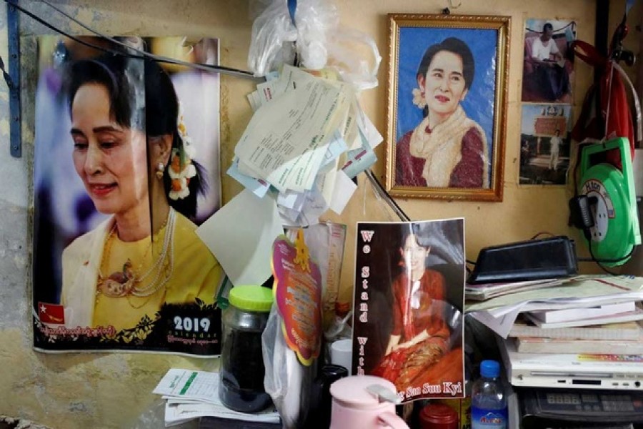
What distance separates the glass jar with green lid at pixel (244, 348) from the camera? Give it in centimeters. Roughly 198 cm.
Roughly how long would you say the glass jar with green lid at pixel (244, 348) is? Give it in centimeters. close to 26 cm
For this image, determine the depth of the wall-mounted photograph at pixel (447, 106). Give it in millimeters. Roughly 2145 mm.
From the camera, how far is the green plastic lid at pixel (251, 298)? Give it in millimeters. About 1957 mm from the camera.
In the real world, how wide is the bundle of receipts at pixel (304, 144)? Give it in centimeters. Close to 29 cm.
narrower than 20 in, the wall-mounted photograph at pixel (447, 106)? Yes.
